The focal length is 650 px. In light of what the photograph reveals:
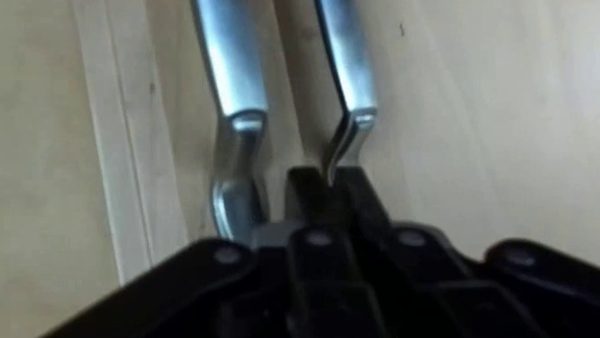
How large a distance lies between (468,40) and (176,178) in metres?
0.151

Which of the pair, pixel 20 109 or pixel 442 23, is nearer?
pixel 20 109

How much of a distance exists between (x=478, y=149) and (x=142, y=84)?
5.67 inches

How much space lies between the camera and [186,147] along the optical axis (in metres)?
0.197

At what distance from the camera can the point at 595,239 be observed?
0.294 metres

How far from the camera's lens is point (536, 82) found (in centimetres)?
29.7

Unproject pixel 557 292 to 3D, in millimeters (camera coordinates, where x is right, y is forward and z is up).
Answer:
(43, 118, -21)

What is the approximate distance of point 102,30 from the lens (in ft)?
0.670

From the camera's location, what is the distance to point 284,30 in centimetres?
22.9

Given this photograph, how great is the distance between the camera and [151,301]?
10.4cm

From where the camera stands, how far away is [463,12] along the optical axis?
286 mm

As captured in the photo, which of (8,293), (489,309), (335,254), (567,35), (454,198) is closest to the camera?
(489,309)

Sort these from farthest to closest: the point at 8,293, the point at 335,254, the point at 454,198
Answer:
the point at 454,198 → the point at 8,293 → the point at 335,254

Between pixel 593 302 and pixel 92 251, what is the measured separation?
13.7 cm

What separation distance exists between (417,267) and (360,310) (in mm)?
26

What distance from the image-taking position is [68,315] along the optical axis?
0.188 m

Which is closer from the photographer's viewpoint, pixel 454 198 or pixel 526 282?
pixel 526 282

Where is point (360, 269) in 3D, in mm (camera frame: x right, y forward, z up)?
(12, 133, -20)

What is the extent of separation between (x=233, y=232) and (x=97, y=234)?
0.046 m

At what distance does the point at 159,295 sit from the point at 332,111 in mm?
136

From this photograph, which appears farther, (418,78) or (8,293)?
(418,78)

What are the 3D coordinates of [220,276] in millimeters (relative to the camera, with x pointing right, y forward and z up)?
(-14, 113, -19)

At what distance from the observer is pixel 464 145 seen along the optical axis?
0.897 feet
